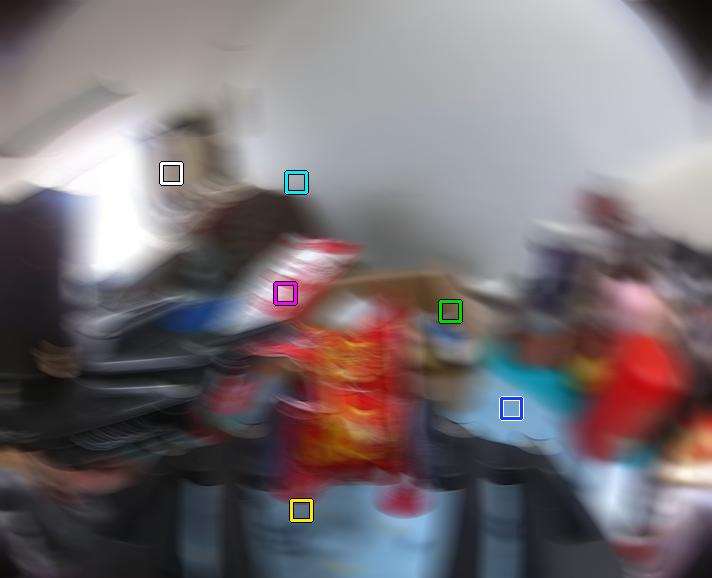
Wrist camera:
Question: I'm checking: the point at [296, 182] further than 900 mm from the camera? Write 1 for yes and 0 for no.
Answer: 1

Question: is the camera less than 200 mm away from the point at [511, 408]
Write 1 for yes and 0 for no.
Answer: 0

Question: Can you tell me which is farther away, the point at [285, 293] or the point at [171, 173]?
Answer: point at [171, 173]

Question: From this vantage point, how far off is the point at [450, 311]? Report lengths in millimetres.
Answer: 402

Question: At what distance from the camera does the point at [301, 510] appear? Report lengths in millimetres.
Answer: 236

